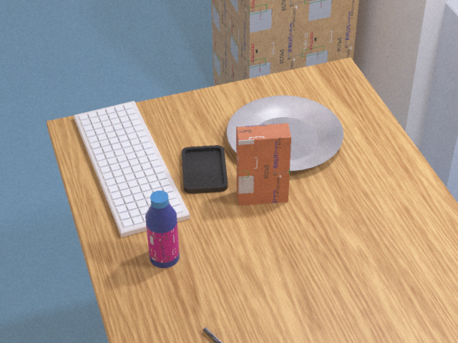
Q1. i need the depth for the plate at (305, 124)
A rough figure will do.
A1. 1.9 meters.

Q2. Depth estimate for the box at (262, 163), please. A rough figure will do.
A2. 1.6 meters.

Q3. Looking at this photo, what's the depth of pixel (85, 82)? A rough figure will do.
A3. 3.5 meters.

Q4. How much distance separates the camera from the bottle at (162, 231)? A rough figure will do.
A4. 1.5 meters.

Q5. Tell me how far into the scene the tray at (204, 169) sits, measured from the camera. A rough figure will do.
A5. 1.8 meters.

